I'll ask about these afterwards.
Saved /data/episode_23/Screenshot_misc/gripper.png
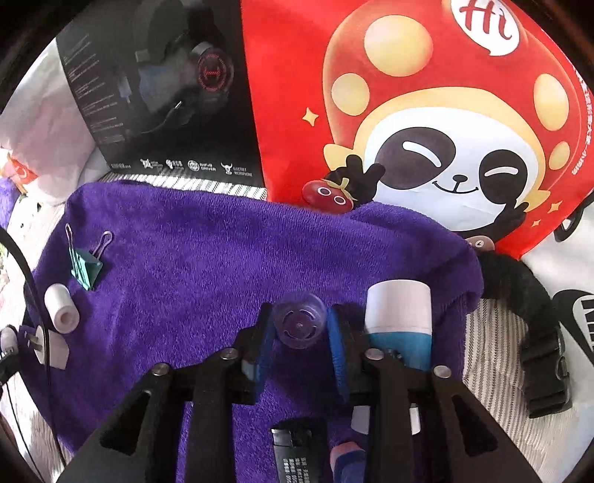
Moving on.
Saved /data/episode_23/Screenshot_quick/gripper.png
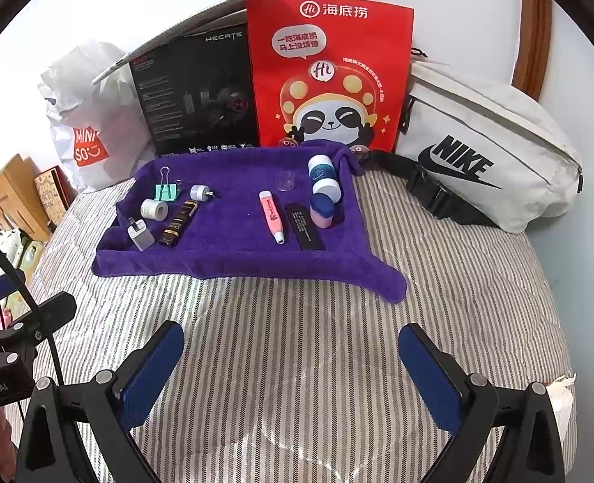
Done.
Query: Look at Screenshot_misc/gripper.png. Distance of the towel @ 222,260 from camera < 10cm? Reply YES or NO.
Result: NO
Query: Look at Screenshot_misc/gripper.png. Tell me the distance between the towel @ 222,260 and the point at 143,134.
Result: about 13.7cm
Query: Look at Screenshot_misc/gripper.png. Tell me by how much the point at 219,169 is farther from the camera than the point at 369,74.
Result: about 9.7cm
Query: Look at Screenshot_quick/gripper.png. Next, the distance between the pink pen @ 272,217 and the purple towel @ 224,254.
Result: about 8.6cm
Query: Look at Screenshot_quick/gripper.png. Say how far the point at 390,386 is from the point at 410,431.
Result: about 5.2cm
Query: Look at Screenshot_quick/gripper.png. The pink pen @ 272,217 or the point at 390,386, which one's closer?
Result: the point at 390,386
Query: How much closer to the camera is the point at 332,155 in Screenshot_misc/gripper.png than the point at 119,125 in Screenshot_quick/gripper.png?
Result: 21.7cm
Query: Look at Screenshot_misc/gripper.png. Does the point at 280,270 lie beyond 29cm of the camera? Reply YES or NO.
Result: NO
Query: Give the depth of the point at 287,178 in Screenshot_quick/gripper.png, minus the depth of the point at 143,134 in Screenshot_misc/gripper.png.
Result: 23.2cm
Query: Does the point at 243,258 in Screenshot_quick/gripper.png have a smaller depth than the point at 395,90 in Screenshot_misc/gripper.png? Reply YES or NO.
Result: NO
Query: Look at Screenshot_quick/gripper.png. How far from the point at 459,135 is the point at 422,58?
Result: about 14.0cm
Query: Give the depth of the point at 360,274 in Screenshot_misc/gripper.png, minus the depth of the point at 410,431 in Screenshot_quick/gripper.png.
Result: -3.6cm
